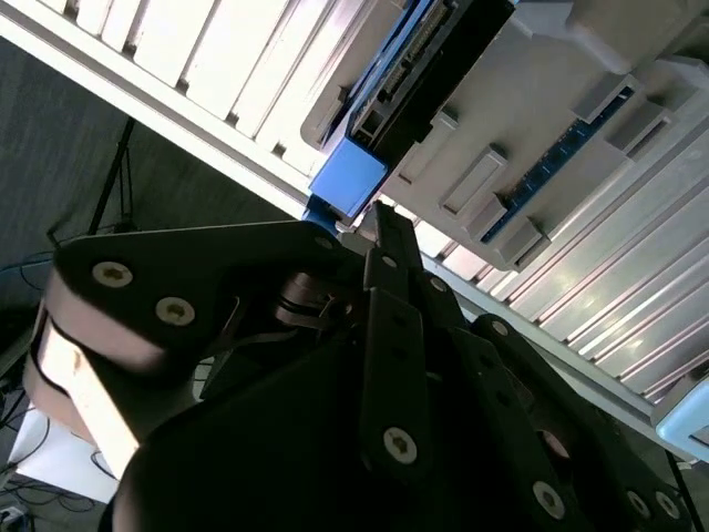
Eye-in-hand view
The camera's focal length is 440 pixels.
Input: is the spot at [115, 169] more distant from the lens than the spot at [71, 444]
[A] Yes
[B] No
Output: B
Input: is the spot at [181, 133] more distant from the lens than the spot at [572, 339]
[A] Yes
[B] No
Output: B
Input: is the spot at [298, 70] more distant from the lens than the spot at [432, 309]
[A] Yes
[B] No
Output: A
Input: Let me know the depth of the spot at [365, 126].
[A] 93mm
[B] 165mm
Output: B
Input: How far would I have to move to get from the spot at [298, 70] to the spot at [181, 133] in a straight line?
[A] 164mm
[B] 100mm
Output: B
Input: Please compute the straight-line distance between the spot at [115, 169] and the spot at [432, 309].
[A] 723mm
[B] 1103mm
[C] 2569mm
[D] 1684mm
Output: B
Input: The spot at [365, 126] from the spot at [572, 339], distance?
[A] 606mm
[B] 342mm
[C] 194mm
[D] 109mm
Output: B
